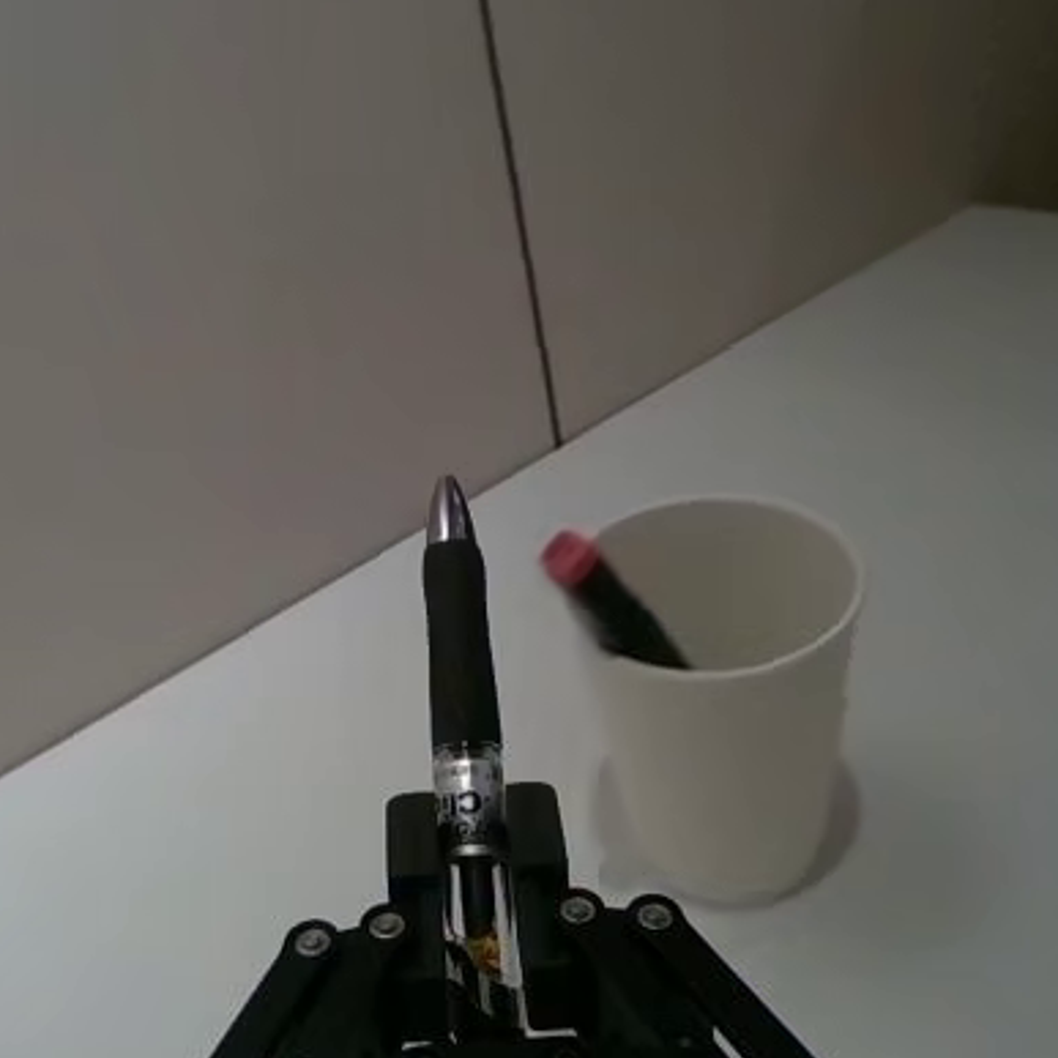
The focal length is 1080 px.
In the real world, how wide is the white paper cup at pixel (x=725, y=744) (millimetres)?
That'd be about 68 millimetres.
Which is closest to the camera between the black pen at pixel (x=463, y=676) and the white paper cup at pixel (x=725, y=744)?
The black pen is the nearer one.
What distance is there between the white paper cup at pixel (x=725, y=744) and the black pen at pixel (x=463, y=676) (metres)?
The distance is about 0.140 metres.
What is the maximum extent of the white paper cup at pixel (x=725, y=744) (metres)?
I'd say 0.125 metres.
